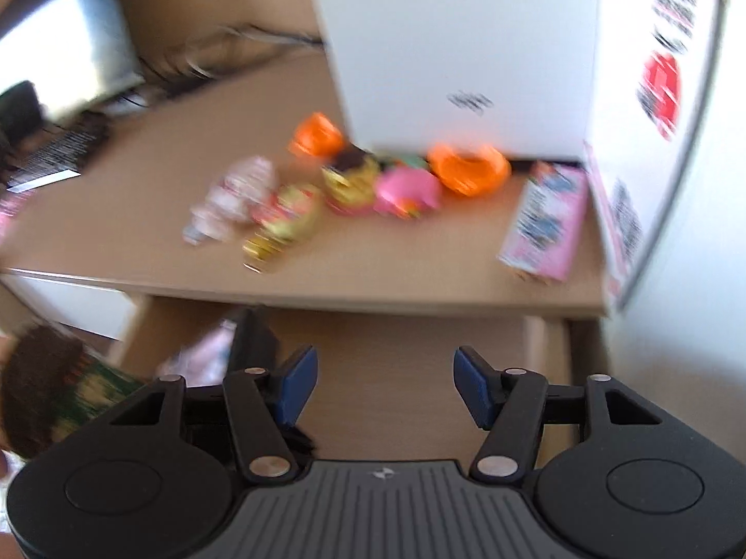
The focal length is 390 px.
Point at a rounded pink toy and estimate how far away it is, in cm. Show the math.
Location: (406, 191)
Endpoints: (375, 188), (440, 196)
Span in pixels = √((440 - 375)² + (196 - 188)²) = 65 px
Actual span ≈ 5.6 cm
Depth = focal length × actual span / span in pixels = 390 × 5.6 / 65 = 33.6 cm
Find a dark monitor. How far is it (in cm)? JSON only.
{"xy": [93, 58], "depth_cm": 61.4}
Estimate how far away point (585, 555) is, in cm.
3.5
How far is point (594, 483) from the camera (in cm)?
4.8
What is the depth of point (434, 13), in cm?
26.8
